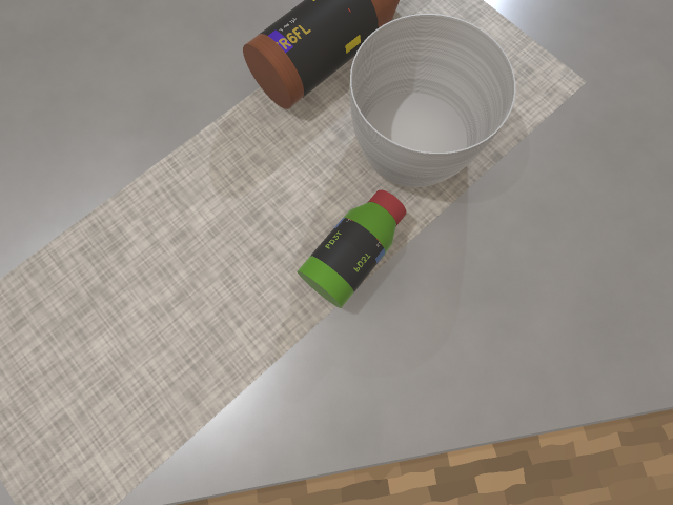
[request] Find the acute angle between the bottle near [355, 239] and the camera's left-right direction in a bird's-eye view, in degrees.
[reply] approximately 51 deg
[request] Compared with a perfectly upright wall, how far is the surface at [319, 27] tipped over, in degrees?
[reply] approximately 66 deg
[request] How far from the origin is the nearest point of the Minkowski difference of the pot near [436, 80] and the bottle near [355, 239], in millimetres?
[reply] approximately 16 millimetres
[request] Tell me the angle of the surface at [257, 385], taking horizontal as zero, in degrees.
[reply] approximately 1 deg
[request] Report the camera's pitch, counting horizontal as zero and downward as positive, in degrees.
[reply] approximately 74 deg
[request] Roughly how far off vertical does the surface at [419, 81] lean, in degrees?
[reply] approximately 16 deg
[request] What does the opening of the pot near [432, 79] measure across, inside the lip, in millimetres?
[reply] approximately 117 millimetres
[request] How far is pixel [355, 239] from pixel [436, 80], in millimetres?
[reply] approximately 175 millimetres
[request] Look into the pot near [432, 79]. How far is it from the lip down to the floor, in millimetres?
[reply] approximately 77 millimetres
